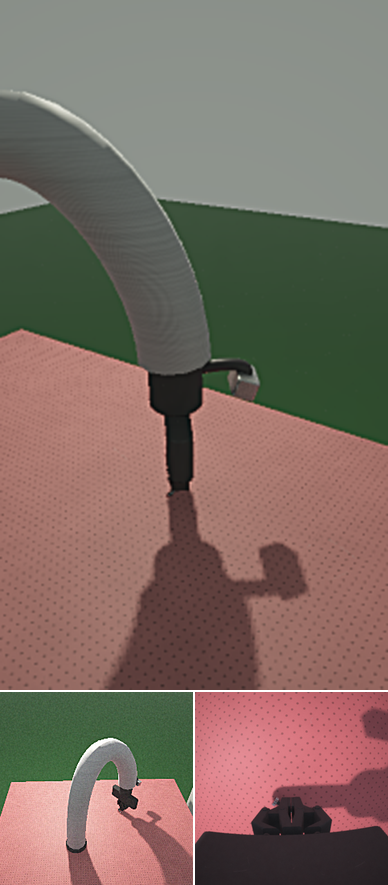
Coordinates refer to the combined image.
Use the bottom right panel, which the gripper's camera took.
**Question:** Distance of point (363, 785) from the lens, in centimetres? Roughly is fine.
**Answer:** 15 centimetres

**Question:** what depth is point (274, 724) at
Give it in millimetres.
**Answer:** 129 millimetres

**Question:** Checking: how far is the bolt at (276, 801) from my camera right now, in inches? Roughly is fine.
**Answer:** 6 inches

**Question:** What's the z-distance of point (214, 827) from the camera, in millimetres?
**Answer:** 182 millimetres

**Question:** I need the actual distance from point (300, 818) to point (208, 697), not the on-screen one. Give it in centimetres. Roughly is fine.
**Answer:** 18 centimetres

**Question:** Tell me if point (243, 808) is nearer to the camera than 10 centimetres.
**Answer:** No

